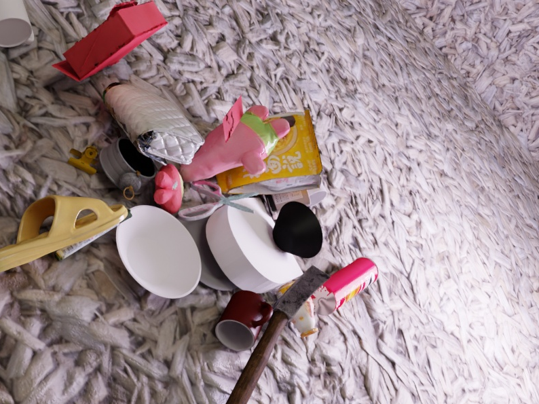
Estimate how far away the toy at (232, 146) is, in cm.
124.8
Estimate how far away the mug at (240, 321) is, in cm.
109.3
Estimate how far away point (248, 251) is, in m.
1.216
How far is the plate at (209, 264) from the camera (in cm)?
118.2
